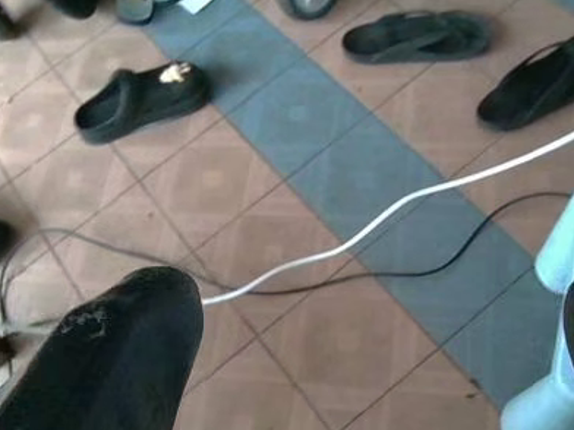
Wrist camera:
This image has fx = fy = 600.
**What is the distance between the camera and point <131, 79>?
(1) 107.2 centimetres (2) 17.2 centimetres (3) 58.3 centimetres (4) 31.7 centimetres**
1

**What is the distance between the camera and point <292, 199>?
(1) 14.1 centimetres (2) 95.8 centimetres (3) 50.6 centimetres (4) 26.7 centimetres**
2

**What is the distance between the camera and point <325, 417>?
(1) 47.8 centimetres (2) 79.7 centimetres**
2

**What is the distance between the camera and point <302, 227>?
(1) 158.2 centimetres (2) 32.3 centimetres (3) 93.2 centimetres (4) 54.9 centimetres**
3

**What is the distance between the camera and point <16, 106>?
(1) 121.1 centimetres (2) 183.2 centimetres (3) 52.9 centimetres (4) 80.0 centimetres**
1

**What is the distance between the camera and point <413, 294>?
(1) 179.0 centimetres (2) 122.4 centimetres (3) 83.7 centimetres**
3

